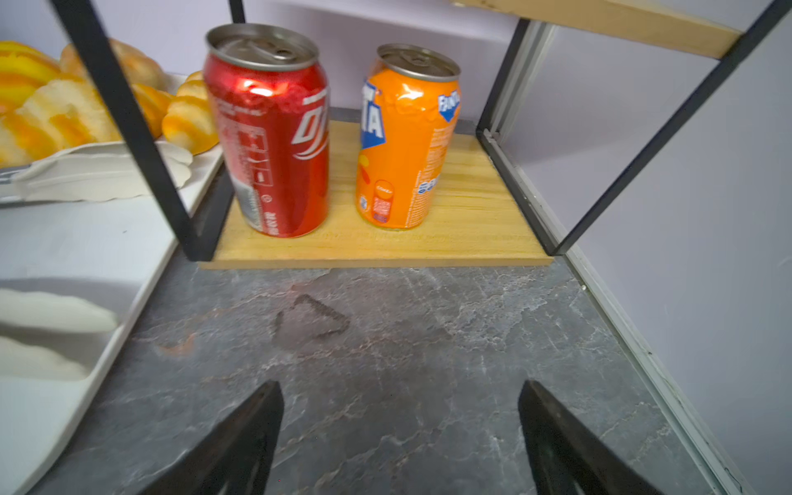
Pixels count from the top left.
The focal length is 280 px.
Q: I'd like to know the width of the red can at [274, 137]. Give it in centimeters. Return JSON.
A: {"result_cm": 6.2}
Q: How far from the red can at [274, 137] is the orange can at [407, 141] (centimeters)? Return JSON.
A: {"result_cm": 7.6}
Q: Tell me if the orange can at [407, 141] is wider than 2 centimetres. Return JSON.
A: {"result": true}
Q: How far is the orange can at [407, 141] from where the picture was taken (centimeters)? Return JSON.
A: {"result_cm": 17.3}
